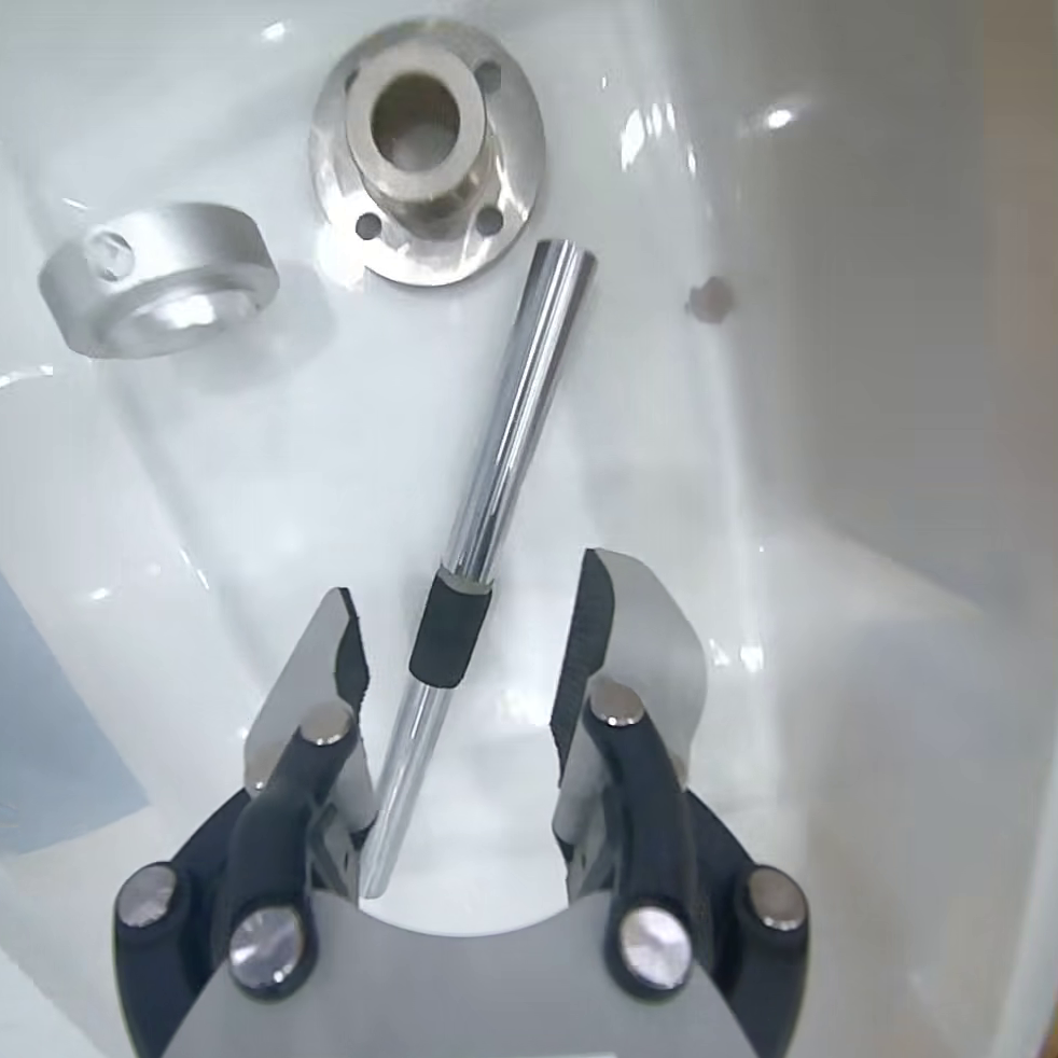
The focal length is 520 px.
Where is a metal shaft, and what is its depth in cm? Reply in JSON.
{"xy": [560, 270], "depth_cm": 13.9}
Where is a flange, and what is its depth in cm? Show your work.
Pixel: (427, 140)
Edge pixels: (349, 53), (509, 246)
Apparent span = √((509 - 349)² + (246 - 53)²) = 251 px
Actual span ≈ 6.5 cm
Depth = focal length · actual span / apparent span = 520 · 6.5 / 251 = 13.5 cm
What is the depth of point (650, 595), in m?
0.104
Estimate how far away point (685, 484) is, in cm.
16.1
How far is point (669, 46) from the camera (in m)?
0.124
